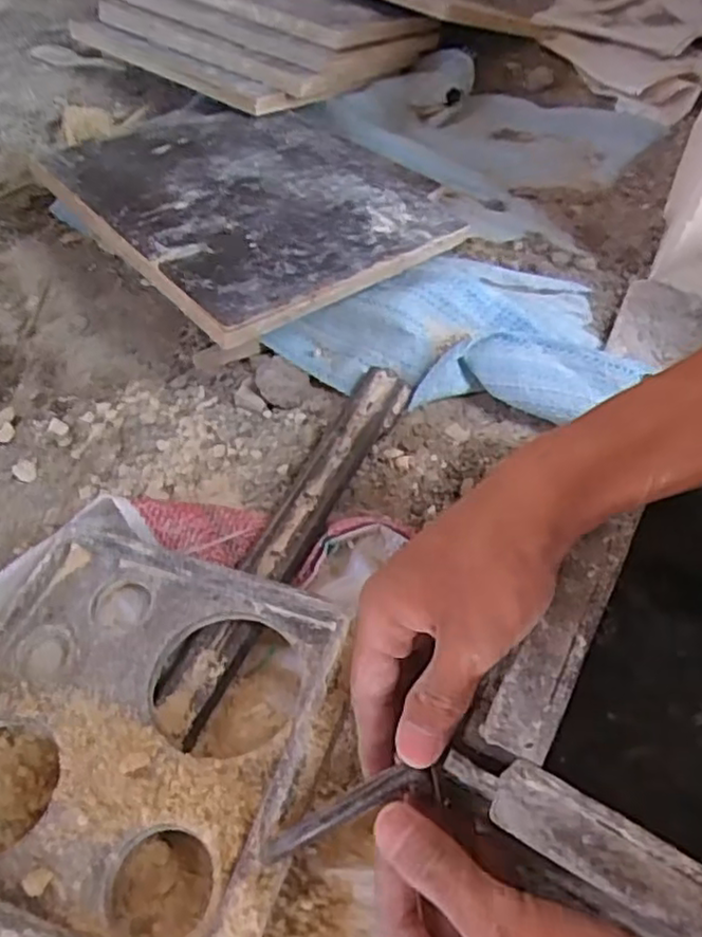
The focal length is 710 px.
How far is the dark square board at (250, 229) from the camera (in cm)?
57.7
